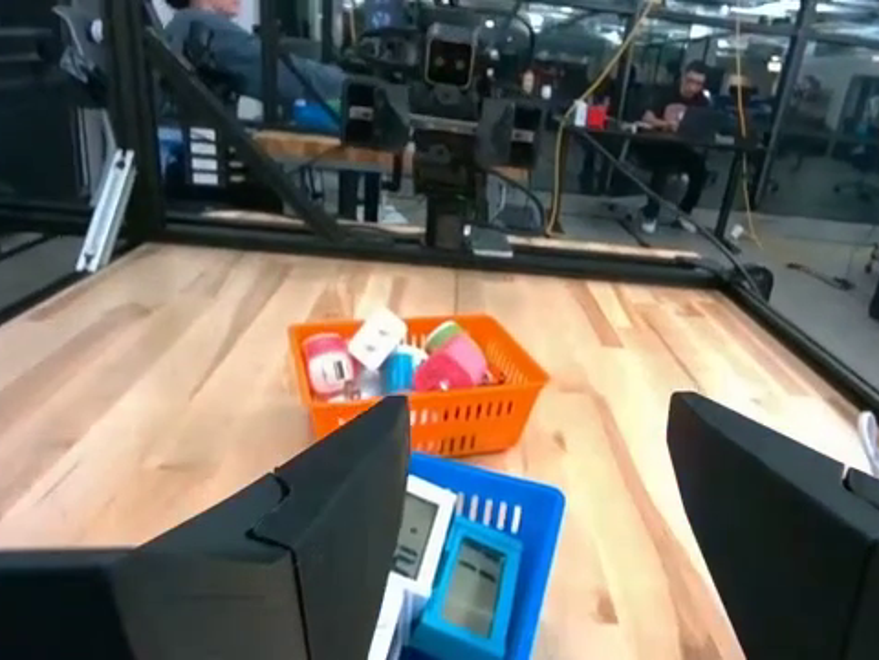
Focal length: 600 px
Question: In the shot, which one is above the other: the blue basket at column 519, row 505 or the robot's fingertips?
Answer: the robot's fingertips

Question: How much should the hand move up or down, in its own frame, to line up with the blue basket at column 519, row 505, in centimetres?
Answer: down by 12.3 centimetres

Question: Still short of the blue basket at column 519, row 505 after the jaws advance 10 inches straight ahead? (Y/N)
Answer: N

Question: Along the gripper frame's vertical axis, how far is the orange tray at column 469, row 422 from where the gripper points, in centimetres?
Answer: down by 13.7 centimetres

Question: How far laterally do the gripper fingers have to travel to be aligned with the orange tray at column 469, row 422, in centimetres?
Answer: left by 2.8 centimetres

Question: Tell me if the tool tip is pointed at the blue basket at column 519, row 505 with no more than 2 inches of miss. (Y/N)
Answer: N

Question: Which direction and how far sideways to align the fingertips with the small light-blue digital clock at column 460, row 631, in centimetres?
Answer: left by 2.5 centimetres

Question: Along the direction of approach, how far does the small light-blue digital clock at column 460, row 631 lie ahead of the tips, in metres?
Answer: roughly 0.081 metres

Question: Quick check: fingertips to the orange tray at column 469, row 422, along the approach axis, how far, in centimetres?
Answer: roughly 23.9 centimetres

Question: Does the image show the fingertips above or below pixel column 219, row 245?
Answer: below

